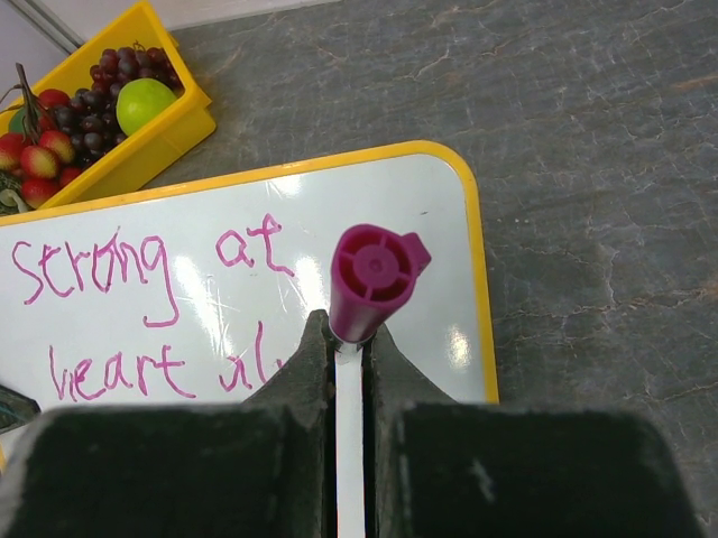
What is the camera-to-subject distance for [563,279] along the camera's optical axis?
31.9 centimetres

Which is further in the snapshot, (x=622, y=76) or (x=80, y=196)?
(x=80, y=196)

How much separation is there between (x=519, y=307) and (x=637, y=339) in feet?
0.25

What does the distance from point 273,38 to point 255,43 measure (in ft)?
0.09

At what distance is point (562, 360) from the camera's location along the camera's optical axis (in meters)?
0.30

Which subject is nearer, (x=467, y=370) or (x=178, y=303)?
(x=467, y=370)

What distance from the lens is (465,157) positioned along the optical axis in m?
0.39

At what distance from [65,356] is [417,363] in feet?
0.74

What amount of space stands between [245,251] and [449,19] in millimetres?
375

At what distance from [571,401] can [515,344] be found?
51 millimetres

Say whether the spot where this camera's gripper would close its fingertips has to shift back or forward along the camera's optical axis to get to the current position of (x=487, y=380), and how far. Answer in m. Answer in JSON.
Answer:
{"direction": "forward", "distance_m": 0.054}

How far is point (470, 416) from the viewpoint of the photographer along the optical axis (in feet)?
0.11

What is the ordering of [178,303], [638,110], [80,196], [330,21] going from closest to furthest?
[178,303] < [638,110] < [80,196] < [330,21]

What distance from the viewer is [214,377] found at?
0.25 meters

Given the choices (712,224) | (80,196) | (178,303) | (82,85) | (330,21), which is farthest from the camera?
(82,85)

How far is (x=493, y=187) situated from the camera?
1.204 feet

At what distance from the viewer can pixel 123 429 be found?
3.3 centimetres

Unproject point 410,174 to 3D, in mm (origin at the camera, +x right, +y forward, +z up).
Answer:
(24, 197, 43)

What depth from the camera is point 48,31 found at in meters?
0.72

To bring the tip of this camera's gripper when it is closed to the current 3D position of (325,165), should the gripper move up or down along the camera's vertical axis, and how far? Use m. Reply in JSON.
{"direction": "up", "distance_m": 0.067}

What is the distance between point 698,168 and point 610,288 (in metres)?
0.11

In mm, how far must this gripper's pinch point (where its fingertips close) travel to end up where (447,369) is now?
78

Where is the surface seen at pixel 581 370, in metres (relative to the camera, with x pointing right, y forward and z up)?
(0.151, 0.293, -0.068)

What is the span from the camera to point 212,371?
24.7 cm

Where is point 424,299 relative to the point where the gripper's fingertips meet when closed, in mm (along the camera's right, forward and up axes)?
(34, 55, 4)

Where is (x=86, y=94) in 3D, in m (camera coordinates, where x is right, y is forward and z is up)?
(-0.332, 0.532, 0.215)
